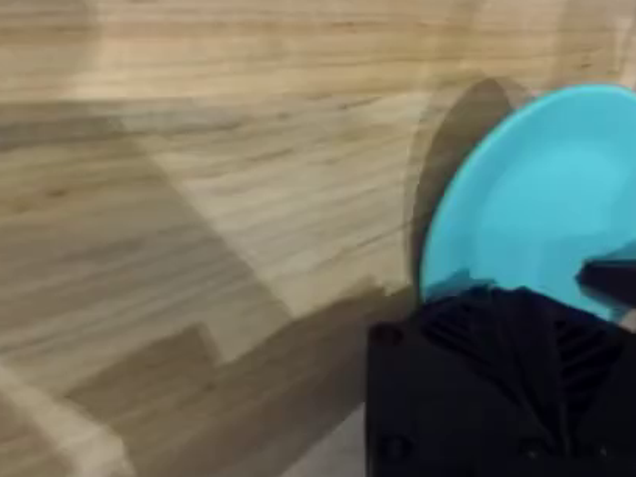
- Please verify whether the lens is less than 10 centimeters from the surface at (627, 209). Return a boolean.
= false
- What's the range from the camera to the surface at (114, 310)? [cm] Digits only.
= 12.1
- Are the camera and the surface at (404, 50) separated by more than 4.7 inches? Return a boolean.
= true
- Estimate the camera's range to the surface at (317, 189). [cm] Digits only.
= 15.5
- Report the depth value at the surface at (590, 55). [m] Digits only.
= 0.257
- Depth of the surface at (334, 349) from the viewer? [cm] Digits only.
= 16.8
